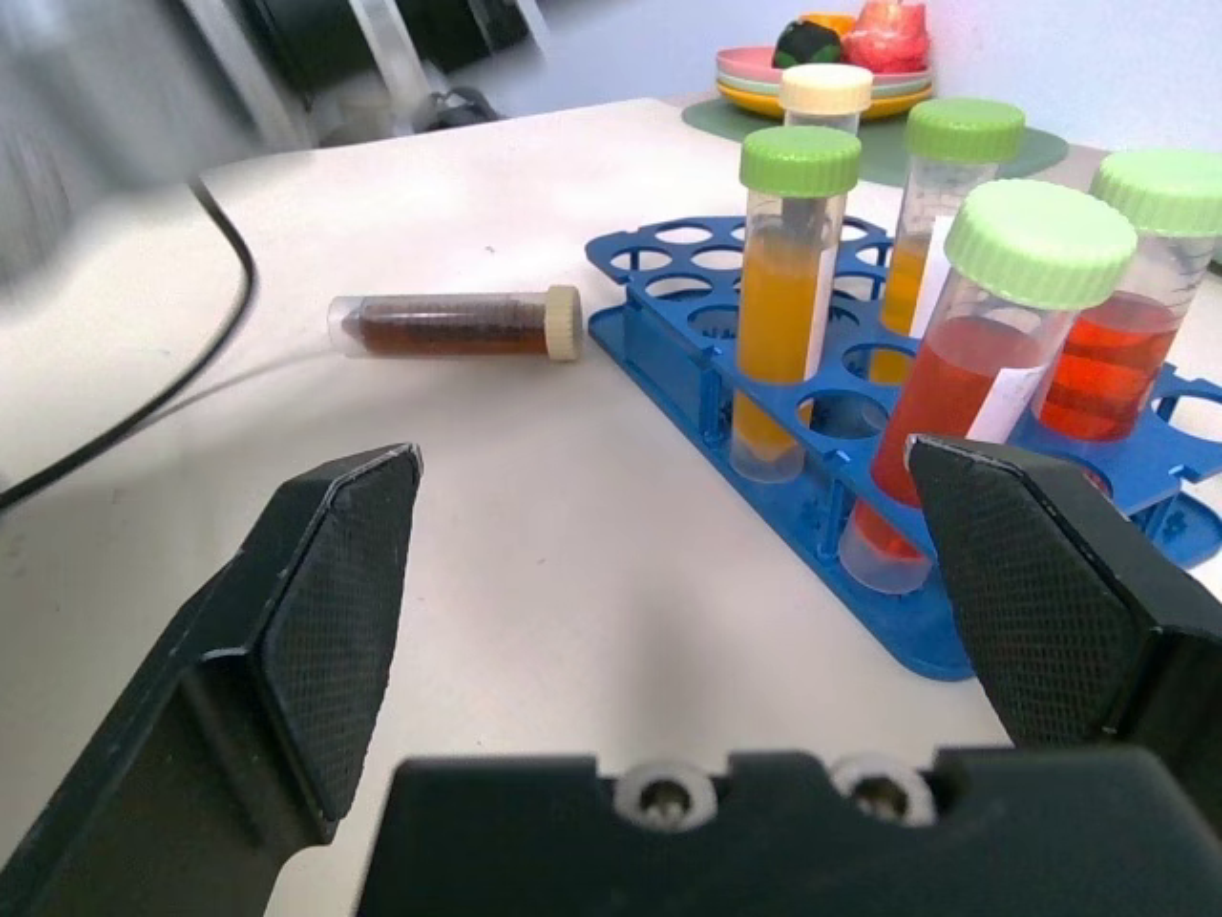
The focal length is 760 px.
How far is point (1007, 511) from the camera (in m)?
0.078
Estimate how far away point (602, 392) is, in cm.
32.4
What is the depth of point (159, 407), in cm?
32.2
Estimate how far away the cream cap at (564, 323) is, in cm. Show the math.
Real span: about 3.4 cm
Endpoints: (564, 285), (564, 360)
Apparent span = 360 - 285 = 75 px
Depth = focal length * real span / apparent span = 760 * 3.4 / 75 = 34.5 cm
